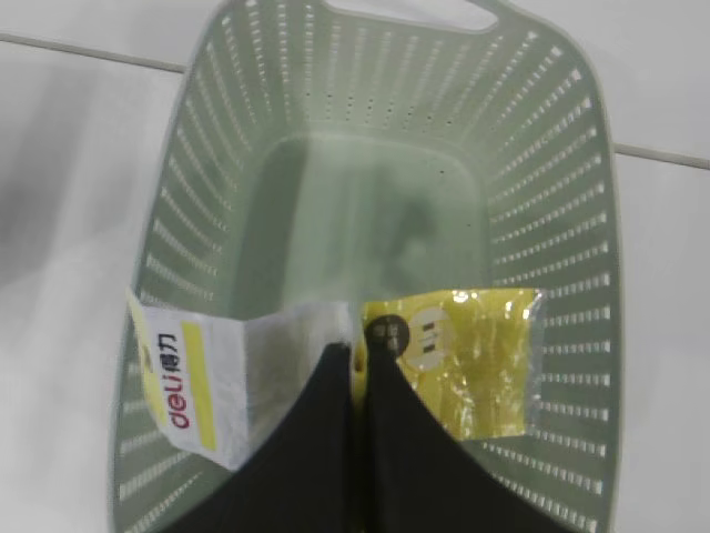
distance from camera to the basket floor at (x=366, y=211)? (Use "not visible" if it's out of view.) Approximately 27.4 centimeters.
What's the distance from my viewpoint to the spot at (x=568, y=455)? I'd estimate 18.8 centimeters.
